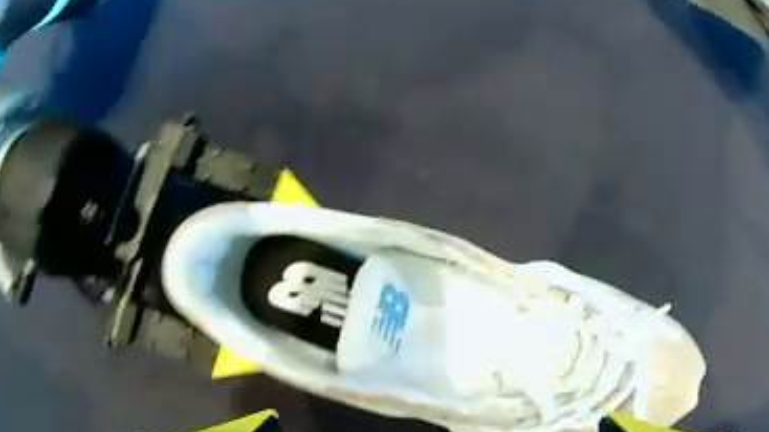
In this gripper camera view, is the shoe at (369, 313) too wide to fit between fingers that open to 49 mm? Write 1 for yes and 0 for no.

1

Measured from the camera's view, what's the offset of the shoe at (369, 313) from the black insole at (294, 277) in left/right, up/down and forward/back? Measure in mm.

Right: 52 mm, down: 10 mm, back: 59 mm

